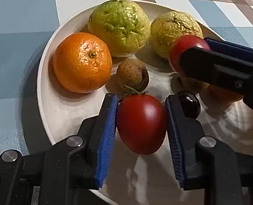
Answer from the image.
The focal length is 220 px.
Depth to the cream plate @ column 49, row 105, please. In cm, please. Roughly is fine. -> approx. 13 cm
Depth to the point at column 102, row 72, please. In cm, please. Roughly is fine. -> approx. 14 cm
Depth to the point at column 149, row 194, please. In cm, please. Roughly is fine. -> approx. 14 cm
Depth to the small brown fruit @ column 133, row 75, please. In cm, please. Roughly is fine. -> approx. 15 cm
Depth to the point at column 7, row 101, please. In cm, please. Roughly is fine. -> approx. 14 cm
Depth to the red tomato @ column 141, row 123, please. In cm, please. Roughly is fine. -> approx. 11 cm
